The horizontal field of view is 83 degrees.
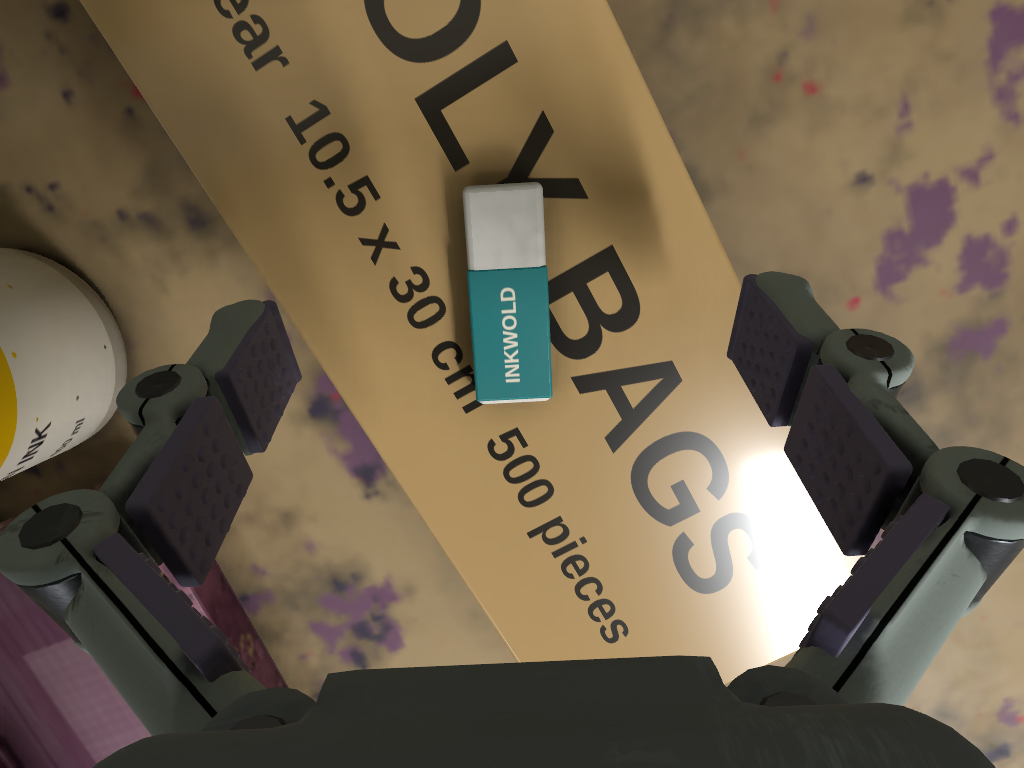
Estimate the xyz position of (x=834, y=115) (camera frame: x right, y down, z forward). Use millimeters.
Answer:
(121, -101, 219)

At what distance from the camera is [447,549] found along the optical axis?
19.6cm

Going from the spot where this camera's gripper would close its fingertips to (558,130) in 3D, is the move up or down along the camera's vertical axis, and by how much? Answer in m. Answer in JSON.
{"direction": "up", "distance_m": 0.058}

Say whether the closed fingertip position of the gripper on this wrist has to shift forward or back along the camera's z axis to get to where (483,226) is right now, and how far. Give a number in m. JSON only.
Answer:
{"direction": "forward", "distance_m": 0.021}

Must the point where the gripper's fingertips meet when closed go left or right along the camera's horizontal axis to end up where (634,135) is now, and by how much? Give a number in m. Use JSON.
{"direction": "right", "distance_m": 0.035}

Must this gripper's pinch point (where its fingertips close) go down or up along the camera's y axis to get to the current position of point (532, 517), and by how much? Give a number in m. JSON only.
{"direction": "down", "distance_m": 0.058}

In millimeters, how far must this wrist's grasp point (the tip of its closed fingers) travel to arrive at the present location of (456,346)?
44

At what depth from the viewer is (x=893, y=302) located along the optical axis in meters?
0.235

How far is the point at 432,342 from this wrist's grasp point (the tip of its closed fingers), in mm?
47

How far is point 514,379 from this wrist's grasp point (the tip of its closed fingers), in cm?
3.3

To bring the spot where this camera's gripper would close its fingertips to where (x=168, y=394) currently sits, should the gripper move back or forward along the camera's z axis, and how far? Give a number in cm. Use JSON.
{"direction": "back", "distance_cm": 3.4}

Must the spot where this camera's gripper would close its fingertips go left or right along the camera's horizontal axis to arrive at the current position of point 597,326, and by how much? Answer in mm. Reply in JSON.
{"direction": "right", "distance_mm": 26}

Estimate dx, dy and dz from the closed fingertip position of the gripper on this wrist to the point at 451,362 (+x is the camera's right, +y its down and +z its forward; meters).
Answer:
(-0.019, 0.007, 0.041)

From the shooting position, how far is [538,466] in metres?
0.189

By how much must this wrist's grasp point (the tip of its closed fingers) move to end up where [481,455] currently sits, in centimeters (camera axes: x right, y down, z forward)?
(-1.0, 3.7, 4.9)

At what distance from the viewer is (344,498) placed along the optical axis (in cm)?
25.7

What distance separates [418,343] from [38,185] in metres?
0.175

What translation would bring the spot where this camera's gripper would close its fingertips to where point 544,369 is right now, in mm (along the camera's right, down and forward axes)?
(10, 10, 30)

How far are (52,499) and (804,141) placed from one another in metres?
0.249

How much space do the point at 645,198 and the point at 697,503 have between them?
0.098m
